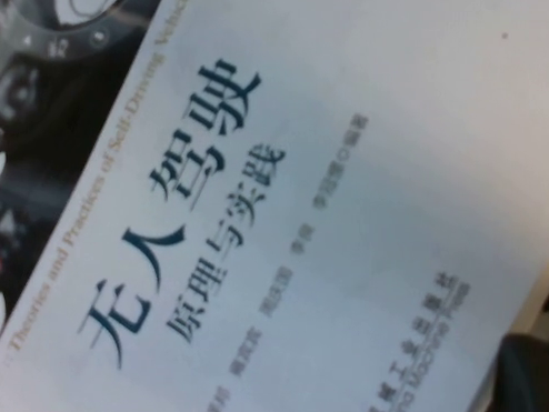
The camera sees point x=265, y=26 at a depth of 159 millimeters.
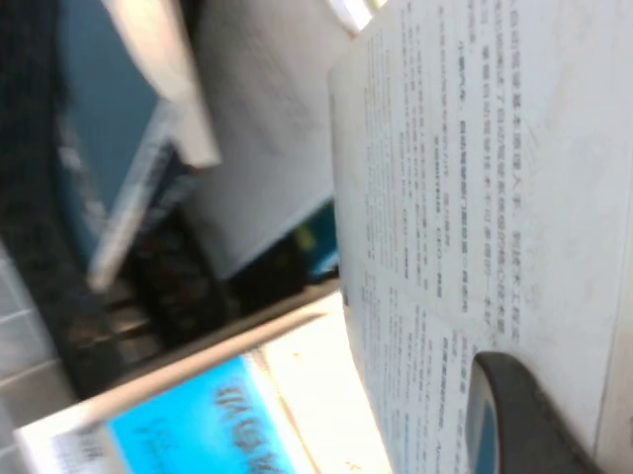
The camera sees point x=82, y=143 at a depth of 323 millimeters.
